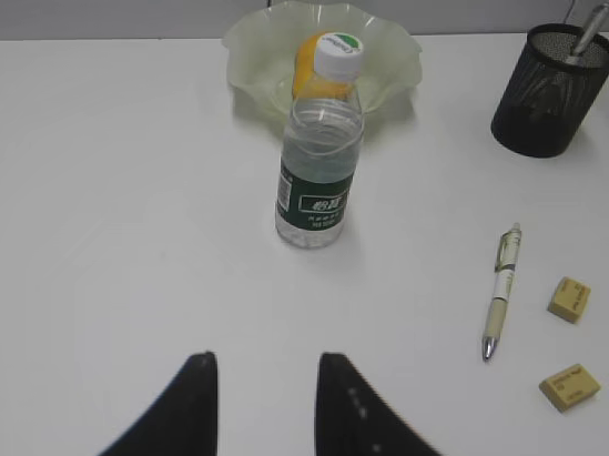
To push the bottle at [326, 121] toward the yellow eraser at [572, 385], which side of the bottle at [326, 121] does my hand go on, left or right, from the camera's view? Answer: left
Shove the yellow eraser toward the bottle at [326, 121]: does it go left or right in this picture? Answer: left
Scanning this photo from top to bottom, which of the bottle at [326, 121] or the yellow eraser do you reach last? Answer: the yellow eraser
